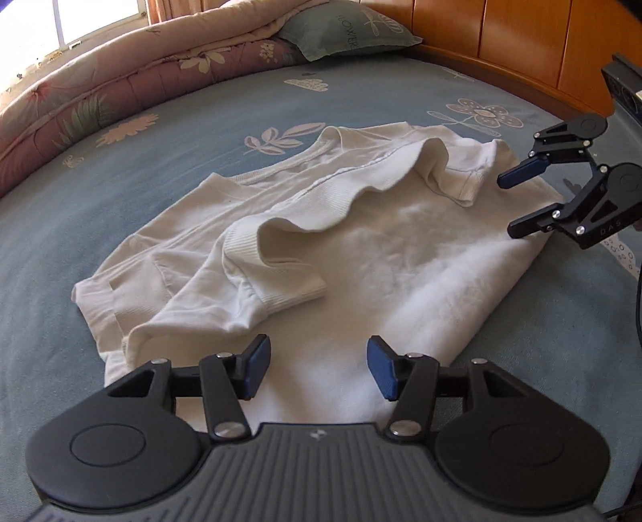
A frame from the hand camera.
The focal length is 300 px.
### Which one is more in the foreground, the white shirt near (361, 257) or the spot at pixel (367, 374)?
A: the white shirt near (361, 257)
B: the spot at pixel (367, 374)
B

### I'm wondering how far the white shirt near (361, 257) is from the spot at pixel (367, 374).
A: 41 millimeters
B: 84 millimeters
B

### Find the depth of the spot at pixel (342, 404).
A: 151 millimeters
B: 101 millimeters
A

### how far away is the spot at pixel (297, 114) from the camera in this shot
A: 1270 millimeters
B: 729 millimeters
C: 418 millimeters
C

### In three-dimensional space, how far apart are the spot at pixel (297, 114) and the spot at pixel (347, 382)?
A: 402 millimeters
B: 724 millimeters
A

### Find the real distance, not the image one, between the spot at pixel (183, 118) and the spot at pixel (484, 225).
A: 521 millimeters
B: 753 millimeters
A

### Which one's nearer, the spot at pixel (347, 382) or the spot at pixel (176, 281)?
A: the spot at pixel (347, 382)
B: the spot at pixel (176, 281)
A

